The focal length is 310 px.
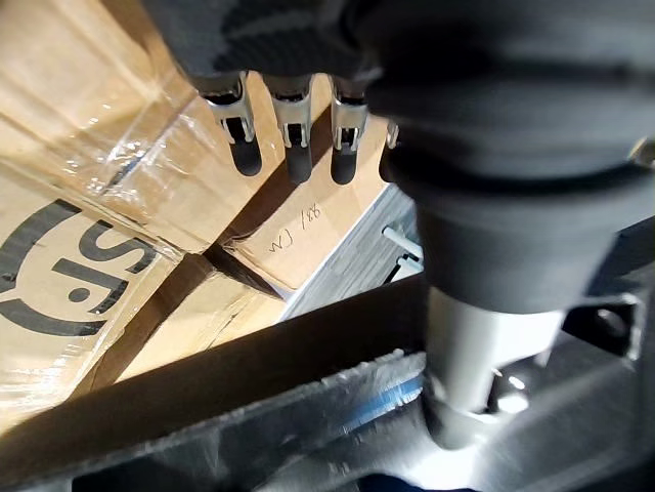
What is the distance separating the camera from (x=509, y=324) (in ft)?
0.23

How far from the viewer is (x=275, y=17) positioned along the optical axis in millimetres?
60

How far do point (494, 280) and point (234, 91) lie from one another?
10.4cm

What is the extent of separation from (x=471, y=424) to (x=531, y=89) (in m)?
0.10

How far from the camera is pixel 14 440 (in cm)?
11.3

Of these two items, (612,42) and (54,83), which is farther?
(54,83)

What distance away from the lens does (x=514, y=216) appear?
0.180 ft

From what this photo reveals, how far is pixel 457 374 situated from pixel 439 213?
50 mm

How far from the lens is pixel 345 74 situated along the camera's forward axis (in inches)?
2.65

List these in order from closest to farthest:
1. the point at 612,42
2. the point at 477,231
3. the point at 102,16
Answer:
1. the point at 612,42
2. the point at 477,231
3. the point at 102,16

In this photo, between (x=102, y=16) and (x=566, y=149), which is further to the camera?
(x=102, y=16)

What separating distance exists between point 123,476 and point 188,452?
25mm

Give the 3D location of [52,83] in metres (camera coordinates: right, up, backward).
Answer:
(-0.118, 0.071, -0.127)

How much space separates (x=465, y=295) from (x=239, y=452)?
0.438ft

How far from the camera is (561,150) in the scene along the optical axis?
4.8 centimetres

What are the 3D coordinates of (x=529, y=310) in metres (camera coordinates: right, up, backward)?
(0.041, -0.012, -0.066)

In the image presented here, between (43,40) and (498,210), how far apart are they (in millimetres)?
172

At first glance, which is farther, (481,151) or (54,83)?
(54,83)

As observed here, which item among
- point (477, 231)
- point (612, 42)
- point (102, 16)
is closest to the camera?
point (612, 42)

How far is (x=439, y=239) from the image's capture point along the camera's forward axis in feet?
0.23

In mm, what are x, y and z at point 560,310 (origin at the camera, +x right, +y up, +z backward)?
(49, -12, -68)

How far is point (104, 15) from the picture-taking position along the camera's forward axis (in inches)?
4.93

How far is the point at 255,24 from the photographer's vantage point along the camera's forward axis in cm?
6.2
